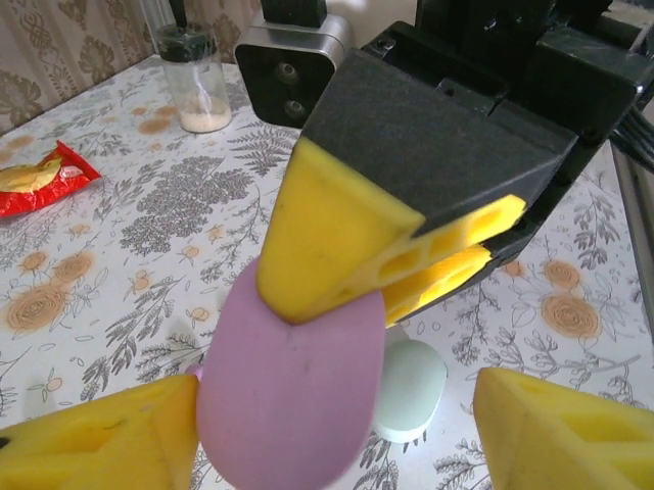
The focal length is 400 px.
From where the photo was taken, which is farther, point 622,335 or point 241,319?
point 622,335

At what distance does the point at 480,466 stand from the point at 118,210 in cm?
36.9

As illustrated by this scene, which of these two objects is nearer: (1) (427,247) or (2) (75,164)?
(1) (427,247)

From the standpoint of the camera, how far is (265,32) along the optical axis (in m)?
0.14

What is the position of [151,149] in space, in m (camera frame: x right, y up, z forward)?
(-0.210, 0.113, 0.465)

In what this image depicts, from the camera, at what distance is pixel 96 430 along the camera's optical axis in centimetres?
6.8

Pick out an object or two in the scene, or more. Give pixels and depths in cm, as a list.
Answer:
- lilac case (287,397): 8.5 cm
- mint case (411,389): 22.4 cm

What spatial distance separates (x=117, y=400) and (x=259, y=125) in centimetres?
46.5

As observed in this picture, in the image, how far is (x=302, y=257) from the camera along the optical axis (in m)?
0.09

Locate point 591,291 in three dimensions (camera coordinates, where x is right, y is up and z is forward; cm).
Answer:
(20.0, -3.5, 30.2)

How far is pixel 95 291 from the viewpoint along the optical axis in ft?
1.03

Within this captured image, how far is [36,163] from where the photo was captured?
449 millimetres

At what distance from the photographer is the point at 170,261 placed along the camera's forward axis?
0.34m

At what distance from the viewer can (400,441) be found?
0.22 m

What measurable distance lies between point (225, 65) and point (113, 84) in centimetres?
17.2

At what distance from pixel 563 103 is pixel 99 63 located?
2.352 ft

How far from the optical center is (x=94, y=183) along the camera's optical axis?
1.372 feet

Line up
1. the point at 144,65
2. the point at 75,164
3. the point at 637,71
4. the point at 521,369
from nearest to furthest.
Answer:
the point at 637,71 < the point at 521,369 < the point at 75,164 < the point at 144,65
